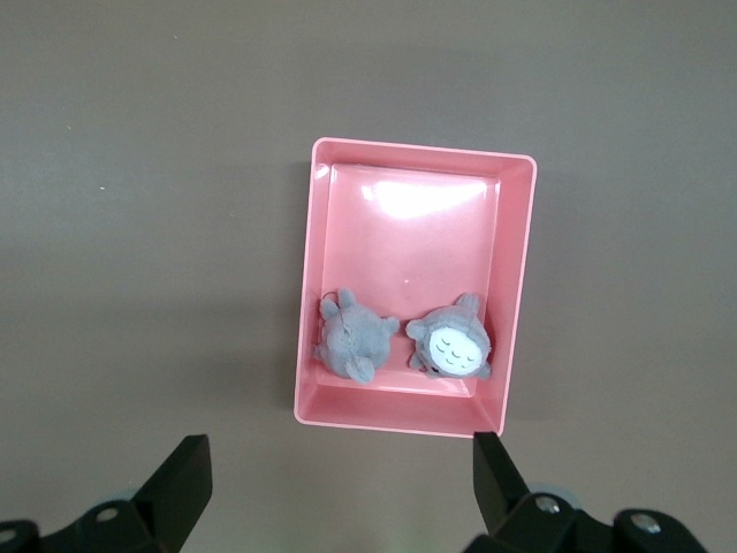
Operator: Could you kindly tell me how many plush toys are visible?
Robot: Two plush toys
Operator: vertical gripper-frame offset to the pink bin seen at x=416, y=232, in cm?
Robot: up 7.1 cm
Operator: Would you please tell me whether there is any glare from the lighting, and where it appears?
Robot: Yes, there is a bright white reflection on the inside of the pink container.
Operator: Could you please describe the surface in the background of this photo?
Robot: It is a plain, smooth grey surface with a slight sheen.
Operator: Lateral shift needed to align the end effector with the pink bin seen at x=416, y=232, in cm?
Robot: right 7.3 cm
